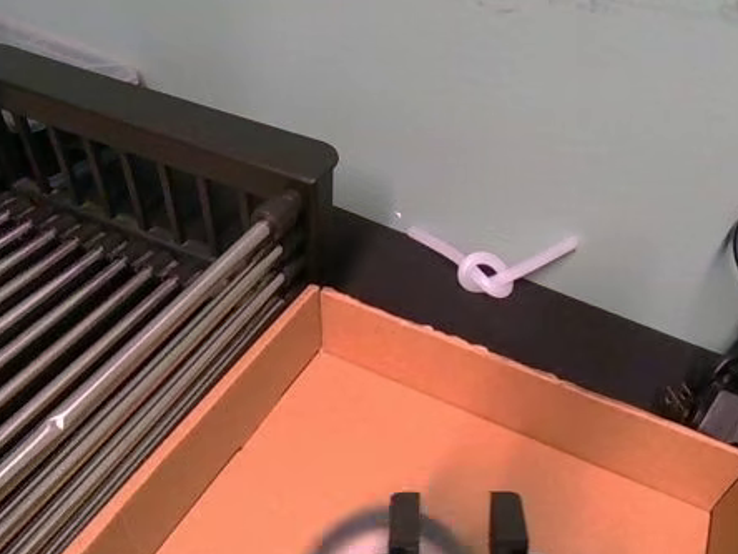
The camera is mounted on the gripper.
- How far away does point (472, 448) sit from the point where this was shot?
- Close to 28.3 centimeters.
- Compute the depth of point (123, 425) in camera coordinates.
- Roughly 23.1 centimeters.
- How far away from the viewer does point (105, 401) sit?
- The depth is 22.0 centimeters.
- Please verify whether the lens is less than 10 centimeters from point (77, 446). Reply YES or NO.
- NO
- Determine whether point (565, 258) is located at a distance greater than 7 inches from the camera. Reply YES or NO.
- YES
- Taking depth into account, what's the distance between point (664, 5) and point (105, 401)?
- roughly 25.2 centimeters
